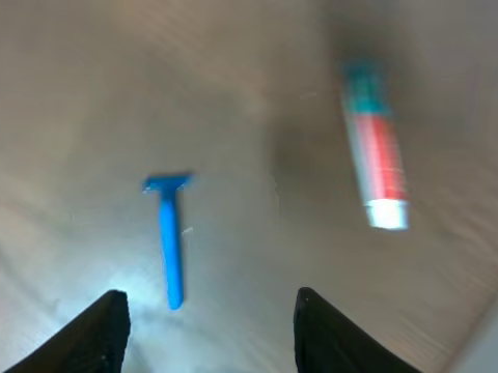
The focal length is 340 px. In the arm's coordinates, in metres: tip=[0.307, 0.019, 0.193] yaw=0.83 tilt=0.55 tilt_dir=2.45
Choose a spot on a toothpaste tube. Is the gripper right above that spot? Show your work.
Toothpaste tube: at (374, 145)
Where the gripper would land: (207, 246)
Gap right in the picture ≈ 0.140 m
Gap up in the picture ≈ 0.087 m
Picture right, in the arm's axes = (cos(yaw), sin(yaw)) = (cos(0.83), sin(0.83)) = (0.675, 0.738)
Picture up, in the arm's axes = (-sin(yaw), cos(yaw)) = (-0.738, 0.675)
Move = gap right * picture right + gap up * picture up = 0.140 * (0.675, 0.738) + 0.087 * (-0.738, 0.675) = (0.030, 0.162) m
Goal = tip + move = (0.307, 0.019) + (0.030, 0.162) = (0.337, 0.181) m
Distance to move = sqrt(0.030^2 + 0.162^2) = 0.165 m
Lined up (within 0.02 m)? 0.165 >= 0.02, so no
